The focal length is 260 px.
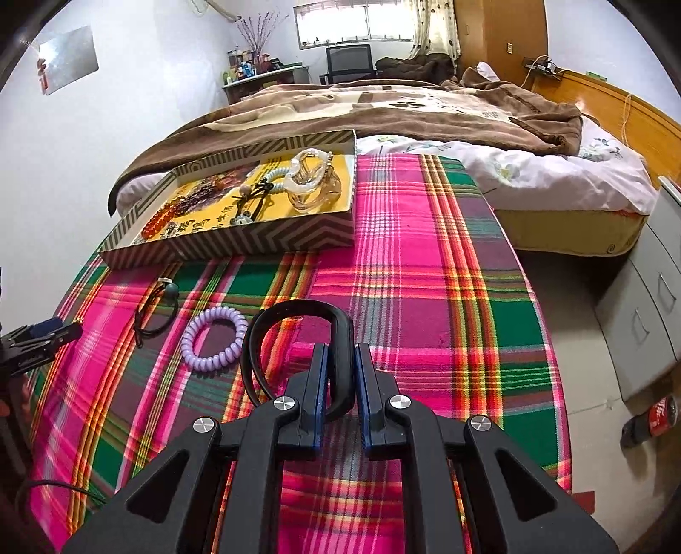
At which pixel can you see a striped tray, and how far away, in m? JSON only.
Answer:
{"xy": [238, 242], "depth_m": 0.209}

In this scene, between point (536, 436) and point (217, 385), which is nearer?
point (536, 436)

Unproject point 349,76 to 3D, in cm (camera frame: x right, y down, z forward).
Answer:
(10.5, -196.4, 188.6)

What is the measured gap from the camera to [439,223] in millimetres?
219

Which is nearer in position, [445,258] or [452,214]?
[445,258]

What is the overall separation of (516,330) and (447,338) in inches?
2.00

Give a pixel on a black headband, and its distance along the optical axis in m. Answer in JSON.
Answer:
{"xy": [297, 313], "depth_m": 0.146}

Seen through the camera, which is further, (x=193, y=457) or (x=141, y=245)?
(x=141, y=245)

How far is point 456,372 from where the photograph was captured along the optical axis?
0.433ft

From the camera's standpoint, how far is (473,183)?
0.866 feet

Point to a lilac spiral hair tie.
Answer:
(215, 341)

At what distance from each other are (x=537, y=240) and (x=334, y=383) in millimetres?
681

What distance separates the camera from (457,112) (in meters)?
0.720

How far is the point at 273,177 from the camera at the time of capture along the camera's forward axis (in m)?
0.309

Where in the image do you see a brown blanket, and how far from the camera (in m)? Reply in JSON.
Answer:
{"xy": [383, 111], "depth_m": 0.706}

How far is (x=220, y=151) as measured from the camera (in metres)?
0.587

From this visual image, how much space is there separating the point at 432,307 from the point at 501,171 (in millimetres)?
482

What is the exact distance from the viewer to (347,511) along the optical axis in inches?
3.57

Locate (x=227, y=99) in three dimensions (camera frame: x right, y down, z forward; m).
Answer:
(-1.067, -1.791, 1.879)

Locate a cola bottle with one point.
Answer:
[650,419]

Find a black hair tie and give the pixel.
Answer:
(155, 314)

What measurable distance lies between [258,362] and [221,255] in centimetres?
13.4

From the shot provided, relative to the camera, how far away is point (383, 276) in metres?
0.186
